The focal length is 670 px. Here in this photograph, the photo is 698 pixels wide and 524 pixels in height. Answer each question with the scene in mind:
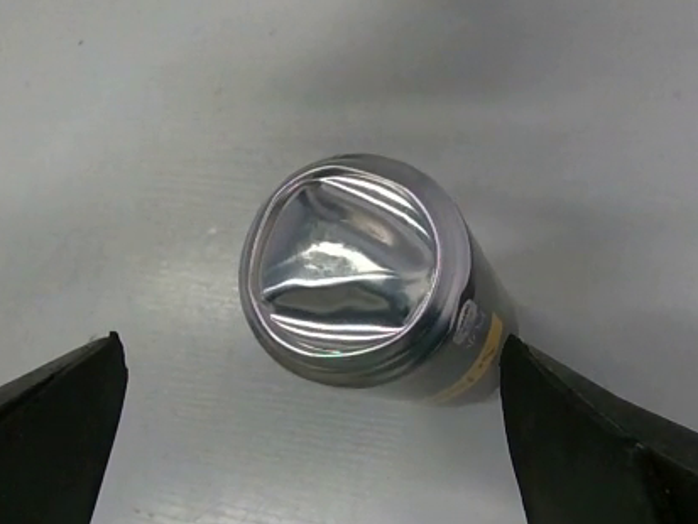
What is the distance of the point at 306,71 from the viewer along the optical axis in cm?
34.3

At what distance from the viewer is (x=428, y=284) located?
144 mm

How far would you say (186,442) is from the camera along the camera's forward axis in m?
0.309

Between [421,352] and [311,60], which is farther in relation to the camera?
[311,60]

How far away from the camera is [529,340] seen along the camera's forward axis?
279 mm

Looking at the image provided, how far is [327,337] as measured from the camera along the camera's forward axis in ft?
0.488

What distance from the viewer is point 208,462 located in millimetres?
304

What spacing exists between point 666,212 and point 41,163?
32.6 centimetres

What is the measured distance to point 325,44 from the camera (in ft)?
1.130

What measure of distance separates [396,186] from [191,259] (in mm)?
202

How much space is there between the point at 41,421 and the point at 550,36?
28.1 centimetres

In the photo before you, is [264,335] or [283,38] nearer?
[264,335]

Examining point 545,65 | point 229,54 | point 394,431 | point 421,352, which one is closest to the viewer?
point 421,352

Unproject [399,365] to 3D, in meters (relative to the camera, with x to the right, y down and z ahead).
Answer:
(0.011, 0.023, 0.146)

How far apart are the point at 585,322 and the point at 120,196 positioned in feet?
0.794

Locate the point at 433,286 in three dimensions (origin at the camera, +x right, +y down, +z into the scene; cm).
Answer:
(1.8, 0.5, 14.4)

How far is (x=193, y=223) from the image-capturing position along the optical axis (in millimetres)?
338

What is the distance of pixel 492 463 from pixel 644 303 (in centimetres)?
8.9

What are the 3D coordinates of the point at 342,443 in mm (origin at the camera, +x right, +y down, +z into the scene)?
(-3, 79, 289)

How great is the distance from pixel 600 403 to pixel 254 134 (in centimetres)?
26.9

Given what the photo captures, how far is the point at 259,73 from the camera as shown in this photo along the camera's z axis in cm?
35.1

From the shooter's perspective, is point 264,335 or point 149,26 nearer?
point 264,335

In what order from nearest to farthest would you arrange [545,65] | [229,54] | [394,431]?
[394,431] < [545,65] < [229,54]
